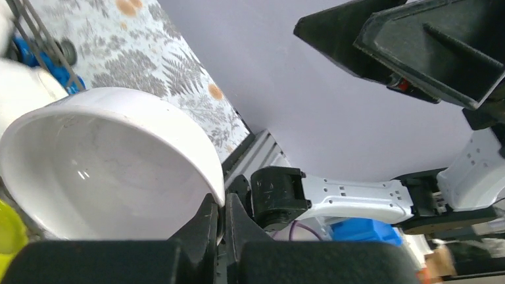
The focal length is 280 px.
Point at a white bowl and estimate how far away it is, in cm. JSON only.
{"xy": [109, 160], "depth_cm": 17.8}
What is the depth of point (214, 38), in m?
0.678
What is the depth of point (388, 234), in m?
0.754
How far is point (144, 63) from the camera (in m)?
0.507
